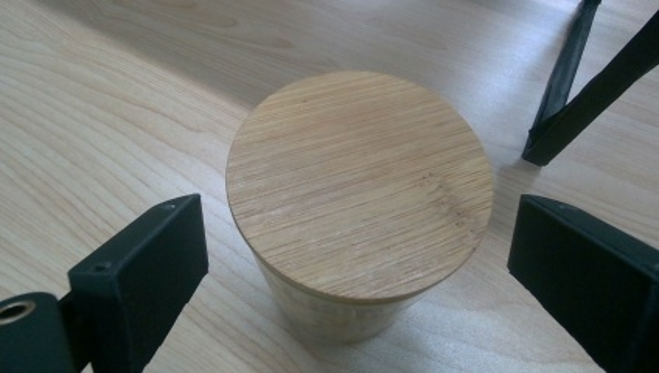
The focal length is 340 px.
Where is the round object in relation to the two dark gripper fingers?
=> Between them
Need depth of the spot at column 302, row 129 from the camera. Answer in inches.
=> approximately 3.6 inches
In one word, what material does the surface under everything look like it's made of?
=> Wood
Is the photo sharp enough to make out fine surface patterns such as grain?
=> Yes, it is clear enough to see the fine grain on the surfaces.
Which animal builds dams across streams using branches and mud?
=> The beaver builds dams from branches and mud.
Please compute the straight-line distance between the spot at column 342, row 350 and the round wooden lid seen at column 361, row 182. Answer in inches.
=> approximately 3.6 inches
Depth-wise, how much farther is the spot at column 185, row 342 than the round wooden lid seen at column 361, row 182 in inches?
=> approximately 2.4 inches
